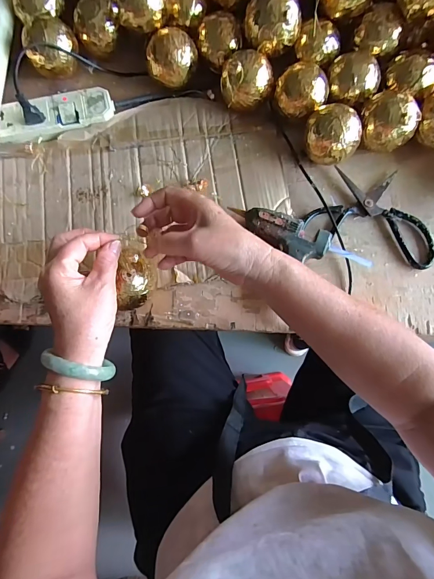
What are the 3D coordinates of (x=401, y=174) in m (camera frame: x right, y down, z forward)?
(0.270, -0.168, 0.500)

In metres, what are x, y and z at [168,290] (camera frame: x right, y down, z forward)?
(-0.063, 0.002, 0.447)

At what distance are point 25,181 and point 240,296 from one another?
0.339 m

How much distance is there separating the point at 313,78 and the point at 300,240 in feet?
0.762

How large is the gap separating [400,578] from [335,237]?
1.186 ft

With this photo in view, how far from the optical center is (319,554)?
23.6 cm

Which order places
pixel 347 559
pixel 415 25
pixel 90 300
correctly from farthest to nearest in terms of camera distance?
pixel 415 25
pixel 90 300
pixel 347 559

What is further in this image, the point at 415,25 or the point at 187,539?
the point at 415,25

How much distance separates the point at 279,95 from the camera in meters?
0.474

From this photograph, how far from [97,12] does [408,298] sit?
0.577 metres

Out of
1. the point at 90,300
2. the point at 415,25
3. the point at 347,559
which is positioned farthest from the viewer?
the point at 415,25

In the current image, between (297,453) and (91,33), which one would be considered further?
(91,33)

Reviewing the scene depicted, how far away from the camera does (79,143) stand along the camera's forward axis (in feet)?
1.633

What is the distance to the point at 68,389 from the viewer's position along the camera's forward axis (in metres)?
0.295

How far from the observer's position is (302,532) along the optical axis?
0.254 m

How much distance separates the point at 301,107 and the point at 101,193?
29.9cm

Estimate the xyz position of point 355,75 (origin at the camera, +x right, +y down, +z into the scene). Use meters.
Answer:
(0.187, -0.289, 0.462)

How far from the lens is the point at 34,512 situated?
28.0 centimetres

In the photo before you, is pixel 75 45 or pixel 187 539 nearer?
pixel 187 539

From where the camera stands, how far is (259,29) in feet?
1.465

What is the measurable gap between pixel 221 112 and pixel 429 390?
1.492 ft

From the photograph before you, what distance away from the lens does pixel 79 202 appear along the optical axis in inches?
18.61

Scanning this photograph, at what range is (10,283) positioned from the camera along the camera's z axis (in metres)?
0.436
